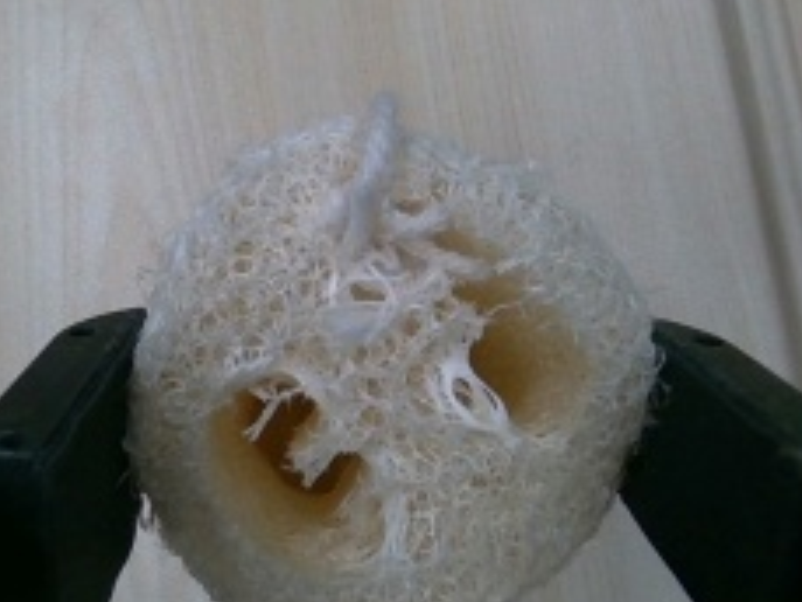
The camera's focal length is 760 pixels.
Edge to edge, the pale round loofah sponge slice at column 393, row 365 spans 5 cm.
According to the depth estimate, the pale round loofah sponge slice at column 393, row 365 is 7 cm from the camera.
